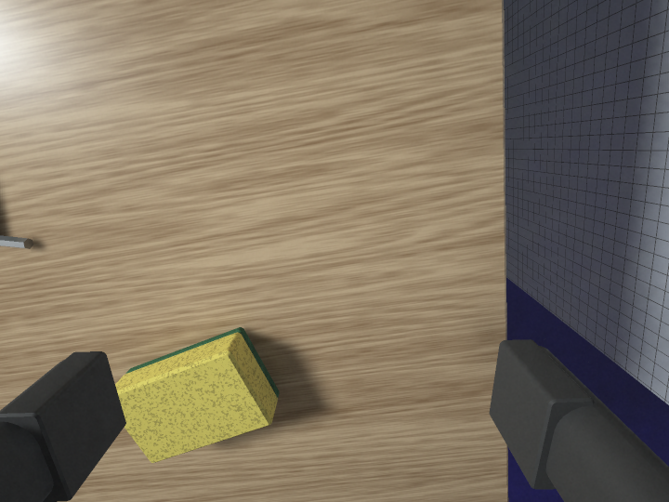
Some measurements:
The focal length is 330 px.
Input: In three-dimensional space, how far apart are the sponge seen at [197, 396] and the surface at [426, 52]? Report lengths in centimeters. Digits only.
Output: 25.4
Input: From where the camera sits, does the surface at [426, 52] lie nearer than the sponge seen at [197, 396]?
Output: Yep.
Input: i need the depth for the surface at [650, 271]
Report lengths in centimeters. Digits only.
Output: 43.7
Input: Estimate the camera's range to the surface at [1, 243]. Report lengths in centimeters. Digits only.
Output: 21.6
